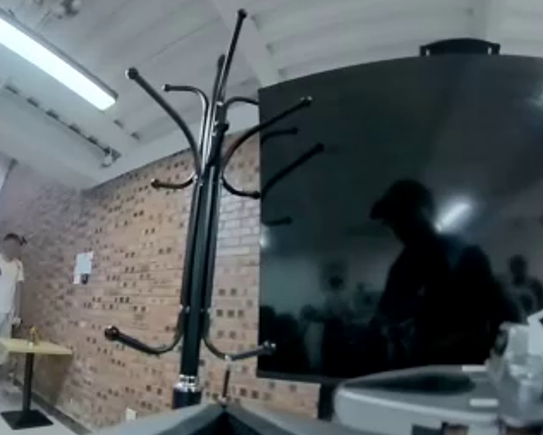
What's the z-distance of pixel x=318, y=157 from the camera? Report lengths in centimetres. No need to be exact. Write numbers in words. fifty-five centimetres
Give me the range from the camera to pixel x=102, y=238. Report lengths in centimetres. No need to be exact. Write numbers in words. one hundred ninety-one centimetres
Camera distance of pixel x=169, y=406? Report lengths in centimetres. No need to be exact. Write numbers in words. one hundred fifteen centimetres
